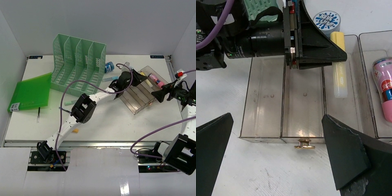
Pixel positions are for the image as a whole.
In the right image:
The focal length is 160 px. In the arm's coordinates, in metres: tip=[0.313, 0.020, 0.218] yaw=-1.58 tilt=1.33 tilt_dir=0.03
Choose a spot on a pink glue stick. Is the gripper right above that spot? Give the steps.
Pink glue stick: pixel (388, 92)
Spot straight below the gripper: (294, 146)
Gap right in the image ≈ 0.182 m
Gap up in the image ≈ 0.098 m
Image right, in the arm's axes = (cos(yaw), sin(yaw)) = (cos(-1.58), sin(-1.58)) = (-0.009, -1.000)
Image up, in the arm's axes = (-sin(yaw), cos(yaw)) = (1.000, -0.009)
Move = gap right * image right + gap up * image up = 0.182 * (-0.009, -1.000) + 0.098 * (1.000, -0.009) = (0.096, -0.183) m
New position = tip + move = (0.313, 0.020) + (0.096, -0.183) = (0.409, -0.163) m
Distance to move = sqrt(0.096^2 + (-0.183)^2) = 0.207 m
Lined up (within 0.02 m)? 0.207 >= 0.02, so no
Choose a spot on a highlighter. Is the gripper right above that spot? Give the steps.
Highlighter: pixel (339, 69)
Spot straight below the gripper: (294, 146)
Gap right in the image ≈ 0.083 m
Gap up in the image ≈ 0.111 m
Image right, in the arm's axes = (cos(yaw), sin(yaw)) = (cos(-1.58), sin(-1.58)) = (-0.009, -1.000)
Image up, in the arm's axes = (-sin(yaw), cos(yaw)) = (1.000, -0.009)
Move = gap right * image right + gap up * image up = 0.083 * (-0.009, -1.000) + 0.111 * (1.000, -0.009) = (0.110, -0.084) m
New position = tip + move = (0.313, 0.020) + (0.110, -0.084) = (0.423, -0.064) m
Distance to move = sqrt(0.110^2 + (-0.084)^2) = 0.138 m
Lined up (within 0.02 m)? 0.138 >= 0.02, so no
